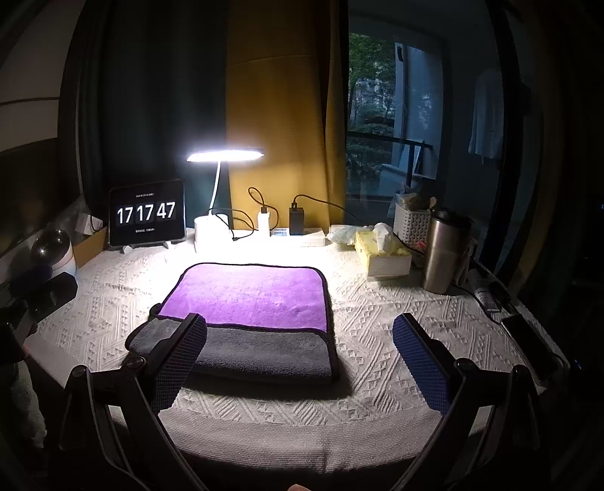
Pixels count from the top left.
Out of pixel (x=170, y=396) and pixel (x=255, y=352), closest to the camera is pixel (x=170, y=396).
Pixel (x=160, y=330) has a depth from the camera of 29.9 cm.
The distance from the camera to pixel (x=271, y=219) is 66.9 cm.
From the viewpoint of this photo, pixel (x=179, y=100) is 49.6 cm away.
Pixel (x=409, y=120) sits 220.1 cm from the camera.
